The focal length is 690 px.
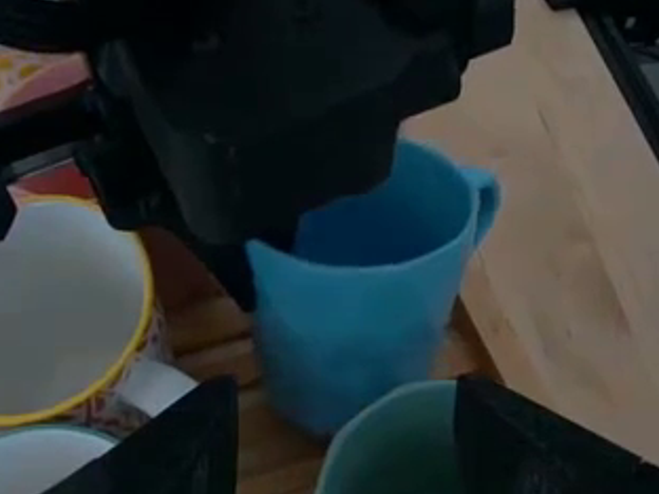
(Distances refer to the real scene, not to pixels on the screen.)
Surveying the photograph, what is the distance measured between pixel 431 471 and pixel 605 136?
0.261 metres

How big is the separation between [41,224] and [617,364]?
269mm

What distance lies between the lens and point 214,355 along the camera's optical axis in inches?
12.98

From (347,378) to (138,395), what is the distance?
80 millimetres

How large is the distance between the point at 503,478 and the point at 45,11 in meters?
0.130

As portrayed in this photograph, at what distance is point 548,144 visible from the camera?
422 millimetres

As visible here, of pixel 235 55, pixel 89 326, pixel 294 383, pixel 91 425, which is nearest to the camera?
pixel 235 55

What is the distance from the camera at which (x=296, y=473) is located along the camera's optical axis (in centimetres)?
29.7

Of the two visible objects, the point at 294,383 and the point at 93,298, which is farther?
the point at 294,383

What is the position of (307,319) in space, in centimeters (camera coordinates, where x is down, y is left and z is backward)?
(2.5, 0.8, -23.4)

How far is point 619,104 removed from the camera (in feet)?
1.456

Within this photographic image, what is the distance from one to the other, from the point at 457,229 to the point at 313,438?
0.118 meters

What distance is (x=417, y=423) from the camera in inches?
8.93

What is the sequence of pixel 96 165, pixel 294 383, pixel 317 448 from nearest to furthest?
pixel 96 165 → pixel 294 383 → pixel 317 448

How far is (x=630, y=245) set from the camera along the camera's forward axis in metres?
0.378

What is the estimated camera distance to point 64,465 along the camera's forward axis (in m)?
0.193

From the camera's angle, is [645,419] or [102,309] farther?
[645,419]

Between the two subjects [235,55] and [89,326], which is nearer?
[235,55]

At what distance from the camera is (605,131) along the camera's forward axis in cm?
42.9

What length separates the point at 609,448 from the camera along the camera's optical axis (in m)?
0.080

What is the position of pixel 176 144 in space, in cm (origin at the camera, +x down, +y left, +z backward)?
(-1.9, 2.9, -12.9)

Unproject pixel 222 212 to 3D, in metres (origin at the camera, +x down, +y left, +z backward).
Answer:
(-0.007, 0.021, -0.135)
